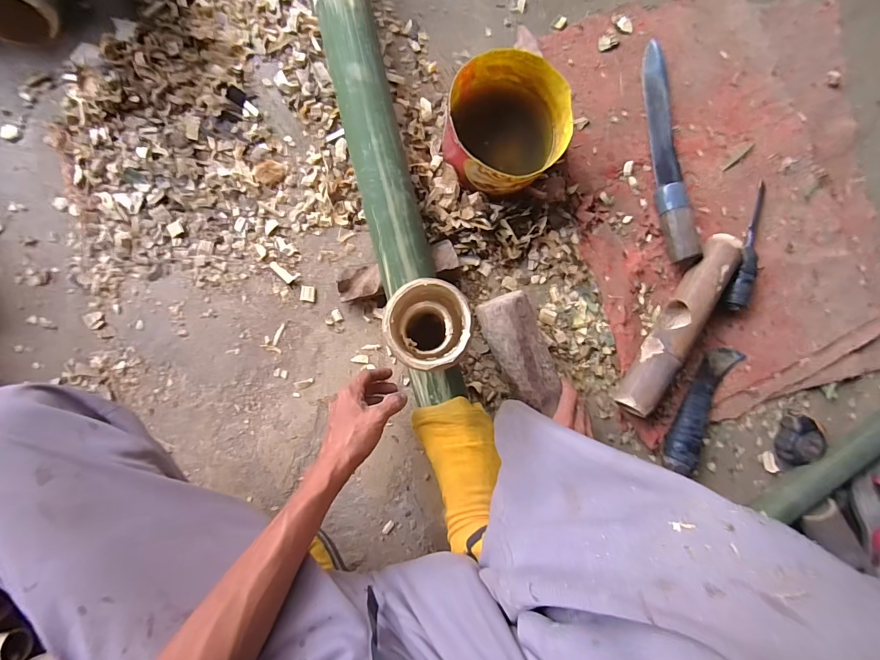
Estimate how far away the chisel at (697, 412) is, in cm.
58.9
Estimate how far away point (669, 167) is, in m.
0.568
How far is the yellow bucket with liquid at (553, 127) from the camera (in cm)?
52.9
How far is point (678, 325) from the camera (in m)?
0.554
